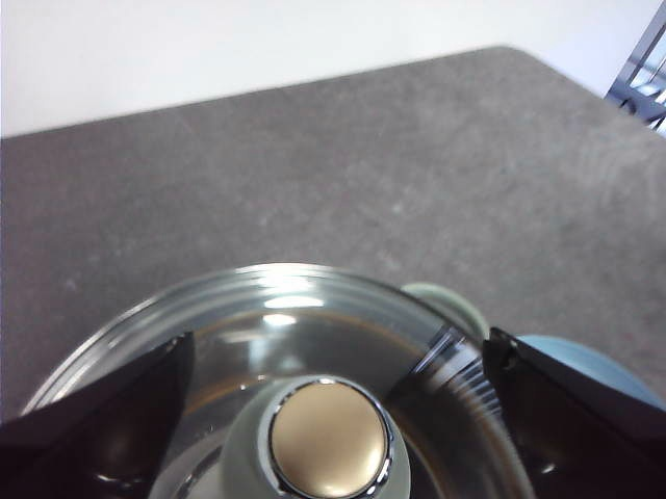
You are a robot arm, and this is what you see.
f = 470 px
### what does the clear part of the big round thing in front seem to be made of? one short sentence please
it seems to be made of glass.

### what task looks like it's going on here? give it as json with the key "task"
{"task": "gripping or moving a lid by its knob"}

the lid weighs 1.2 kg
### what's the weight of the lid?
1.2 kg

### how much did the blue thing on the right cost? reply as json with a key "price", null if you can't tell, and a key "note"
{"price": null, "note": "can't tell the price from the photo"}

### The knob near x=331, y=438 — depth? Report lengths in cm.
15.8 cm.

